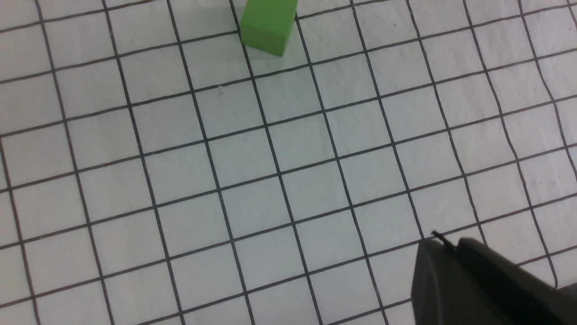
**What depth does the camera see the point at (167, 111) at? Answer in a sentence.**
The distance between the lens and the point at (167, 111) is 31.4 cm.

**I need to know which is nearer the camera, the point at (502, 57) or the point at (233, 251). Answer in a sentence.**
Depth-wise, of the point at (502, 57) and the point at (233, 251), the nearer is the point at (233, 251).

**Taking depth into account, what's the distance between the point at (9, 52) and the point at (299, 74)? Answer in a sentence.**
The estimated distance from the point at (299, 74) to the point at (9, 52) is 22.0 cm.

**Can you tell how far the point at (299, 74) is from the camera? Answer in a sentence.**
The point at (299, 74) sits 33.1 cm from the camera.

